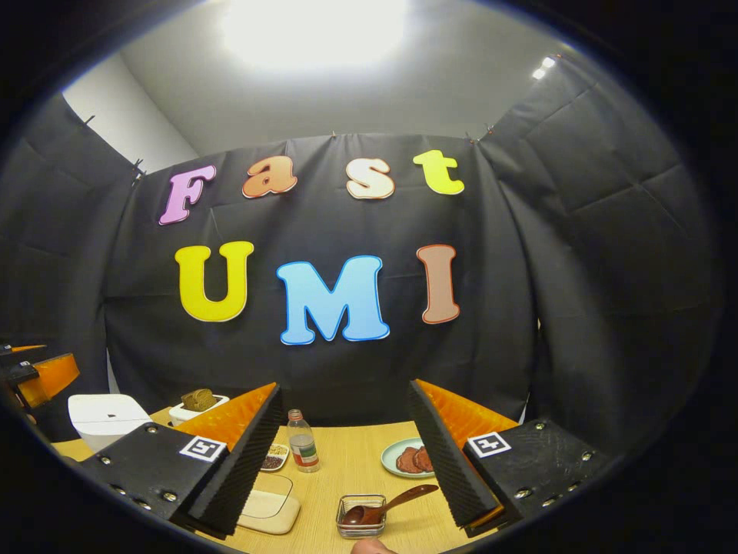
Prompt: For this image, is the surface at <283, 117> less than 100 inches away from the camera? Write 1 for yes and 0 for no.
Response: 1

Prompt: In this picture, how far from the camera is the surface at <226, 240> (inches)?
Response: ~30.3 inches

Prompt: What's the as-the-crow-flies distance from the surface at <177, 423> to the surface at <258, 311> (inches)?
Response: ~19.4 inches

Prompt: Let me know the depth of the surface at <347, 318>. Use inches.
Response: ~30.5 inches

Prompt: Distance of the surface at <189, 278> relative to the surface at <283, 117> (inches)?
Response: ~74.7 inches

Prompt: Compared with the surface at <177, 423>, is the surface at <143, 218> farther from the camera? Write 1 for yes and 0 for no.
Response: 1

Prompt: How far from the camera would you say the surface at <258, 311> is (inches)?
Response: ~29.4 inches

